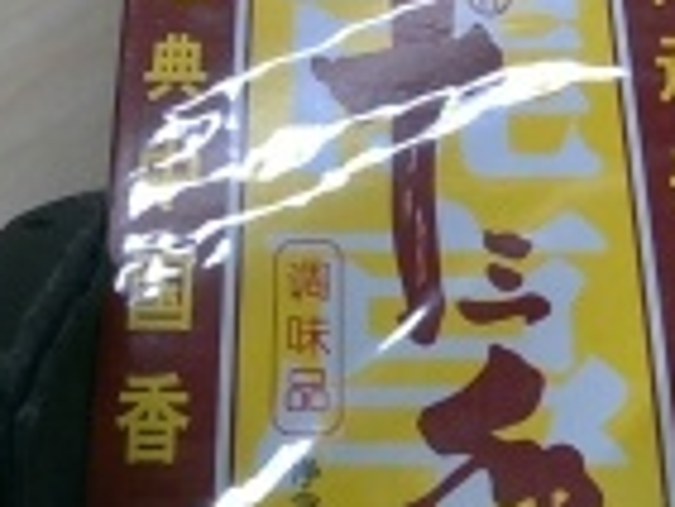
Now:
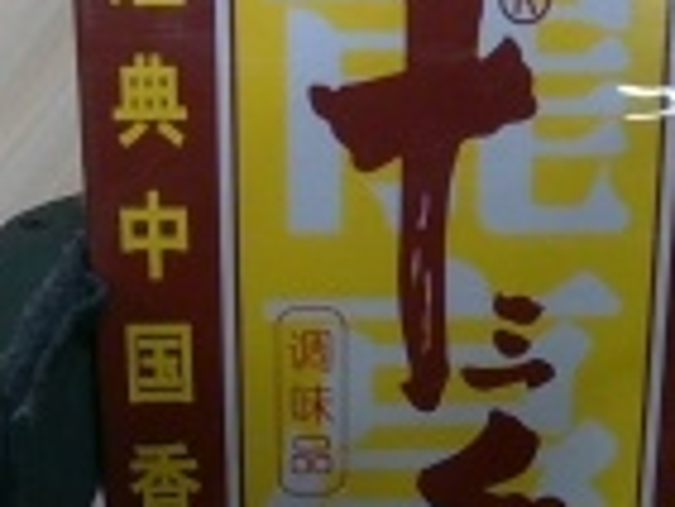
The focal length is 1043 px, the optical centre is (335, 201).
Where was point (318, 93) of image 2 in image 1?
moved
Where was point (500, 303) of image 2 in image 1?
moved
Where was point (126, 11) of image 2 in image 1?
moved
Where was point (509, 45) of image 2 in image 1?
moved
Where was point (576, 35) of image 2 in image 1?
moved
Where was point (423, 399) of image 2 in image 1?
moved
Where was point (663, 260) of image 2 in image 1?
moved
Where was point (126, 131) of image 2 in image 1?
moved
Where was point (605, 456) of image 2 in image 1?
moved
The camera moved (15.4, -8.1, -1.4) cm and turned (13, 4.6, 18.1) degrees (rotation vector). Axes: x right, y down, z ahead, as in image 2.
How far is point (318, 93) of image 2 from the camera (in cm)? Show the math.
In image 1: it moved, so can't triangulate
Depth ~ 7.6 cm
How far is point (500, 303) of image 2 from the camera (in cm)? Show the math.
In image 1: it moved, so can't triangulate
Depth ~ 8.0 cm
